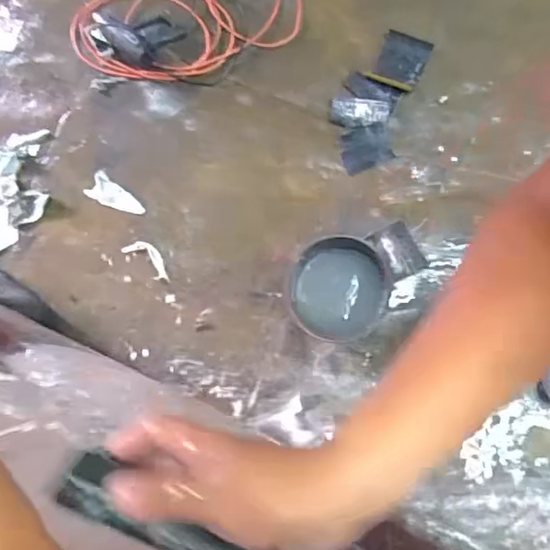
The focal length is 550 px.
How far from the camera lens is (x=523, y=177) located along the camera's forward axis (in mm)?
1431

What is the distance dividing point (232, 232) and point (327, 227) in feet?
0.843

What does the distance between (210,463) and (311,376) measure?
3.604 feet

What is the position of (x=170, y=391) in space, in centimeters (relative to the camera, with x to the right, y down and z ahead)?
(-24.8, 27.6, 144.3)

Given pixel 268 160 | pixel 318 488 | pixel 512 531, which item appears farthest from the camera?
pixel 268 160

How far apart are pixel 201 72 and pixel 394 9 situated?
0.637m

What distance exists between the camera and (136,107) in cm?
162.6

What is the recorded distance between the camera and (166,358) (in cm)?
148.5

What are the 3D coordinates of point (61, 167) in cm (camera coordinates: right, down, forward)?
(-59.2, -30.8, 160.0)

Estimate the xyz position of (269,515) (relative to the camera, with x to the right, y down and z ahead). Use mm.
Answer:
(-1, 132, 331)

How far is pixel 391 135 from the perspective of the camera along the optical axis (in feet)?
4.934

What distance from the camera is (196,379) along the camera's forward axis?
1.458 meters

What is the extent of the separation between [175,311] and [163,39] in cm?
79.7

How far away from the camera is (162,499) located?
343mm

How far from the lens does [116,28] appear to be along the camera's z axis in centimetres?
157.4

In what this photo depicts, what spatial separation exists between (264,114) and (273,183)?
208 mm

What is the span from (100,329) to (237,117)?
2.210 ft

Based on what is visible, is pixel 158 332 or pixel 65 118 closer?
pixel 158 332

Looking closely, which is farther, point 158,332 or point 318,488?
point 158,332

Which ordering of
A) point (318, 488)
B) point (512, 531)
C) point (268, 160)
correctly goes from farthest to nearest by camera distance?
point (268, 160), point (512, 531), point (318, 488)

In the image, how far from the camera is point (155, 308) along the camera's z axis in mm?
1490

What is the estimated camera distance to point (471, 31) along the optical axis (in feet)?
5.353

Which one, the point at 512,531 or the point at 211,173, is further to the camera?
the point at 211,173
